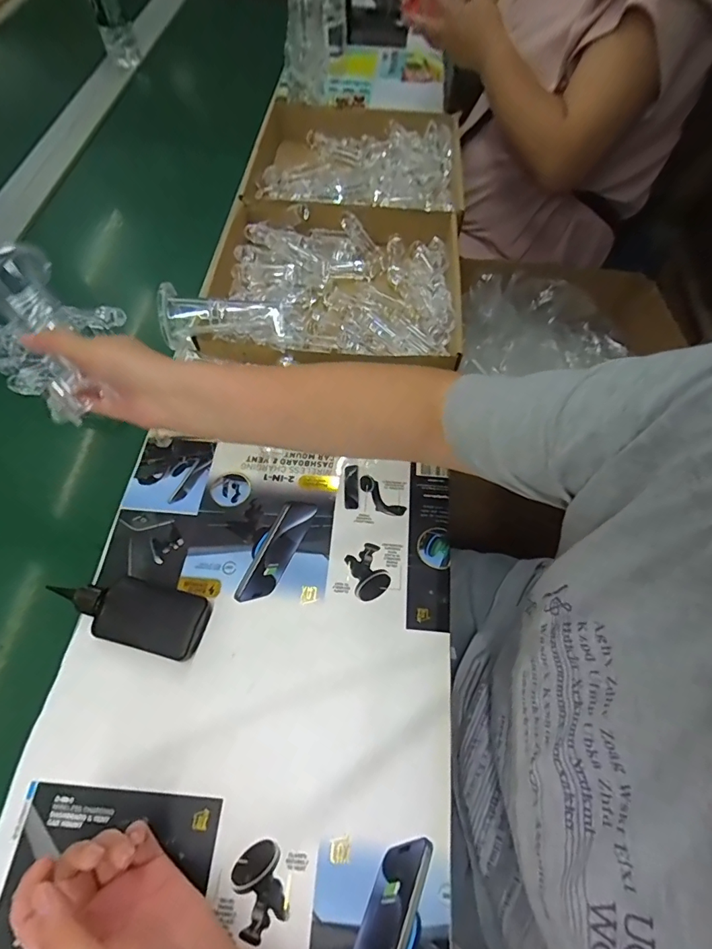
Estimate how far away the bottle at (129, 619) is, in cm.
41.0
